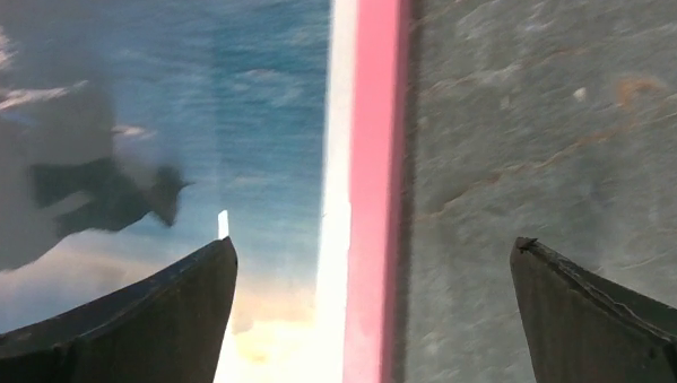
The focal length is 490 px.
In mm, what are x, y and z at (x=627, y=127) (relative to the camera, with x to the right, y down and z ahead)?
(126, -28, 203)

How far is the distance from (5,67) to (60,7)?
2.40 inches

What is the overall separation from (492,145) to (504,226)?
3.9 centimetres

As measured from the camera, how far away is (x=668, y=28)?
0.197 meters

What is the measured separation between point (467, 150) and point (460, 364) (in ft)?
0.336

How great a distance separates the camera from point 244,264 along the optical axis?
0.895 ft

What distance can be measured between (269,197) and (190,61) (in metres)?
0.096

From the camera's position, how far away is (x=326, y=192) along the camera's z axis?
25.5 cm

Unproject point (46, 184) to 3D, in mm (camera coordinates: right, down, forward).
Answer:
(-190, -4, 335)

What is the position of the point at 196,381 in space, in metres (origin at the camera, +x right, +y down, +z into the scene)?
(-0.034, 0.045, 0.119)

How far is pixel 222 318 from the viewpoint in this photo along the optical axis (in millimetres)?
137

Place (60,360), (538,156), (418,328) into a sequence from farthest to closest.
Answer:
(418,328), (538,156), (60,360)

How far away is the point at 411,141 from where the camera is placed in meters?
0.241

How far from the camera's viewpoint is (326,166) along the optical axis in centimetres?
25.6

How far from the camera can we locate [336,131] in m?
0.252

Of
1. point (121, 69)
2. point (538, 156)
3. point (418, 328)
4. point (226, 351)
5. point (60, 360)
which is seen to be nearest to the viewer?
point (60, 360)

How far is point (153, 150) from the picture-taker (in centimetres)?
30.1

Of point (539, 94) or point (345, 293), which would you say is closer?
point (539, 94)

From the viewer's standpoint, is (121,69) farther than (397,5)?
Yes

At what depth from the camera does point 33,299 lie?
0.338 metres

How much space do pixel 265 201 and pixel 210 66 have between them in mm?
86

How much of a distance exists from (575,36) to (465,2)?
5.4 centimetres
